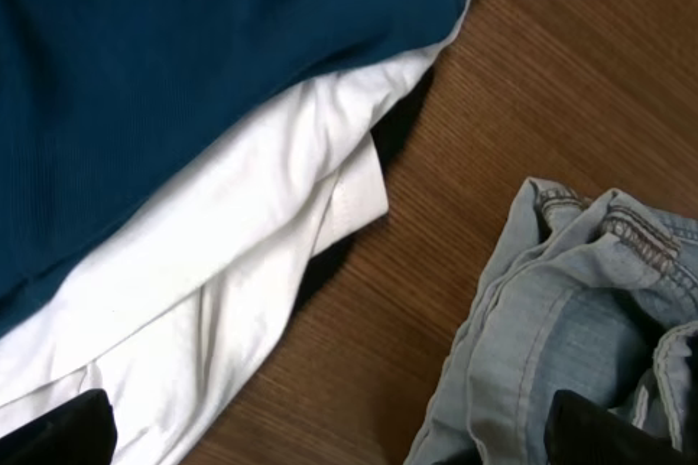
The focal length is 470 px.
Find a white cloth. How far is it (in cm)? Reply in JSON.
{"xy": [158, 325], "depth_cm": 16.5}
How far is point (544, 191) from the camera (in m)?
0.21
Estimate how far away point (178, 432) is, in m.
0.17
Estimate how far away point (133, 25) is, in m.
0.15
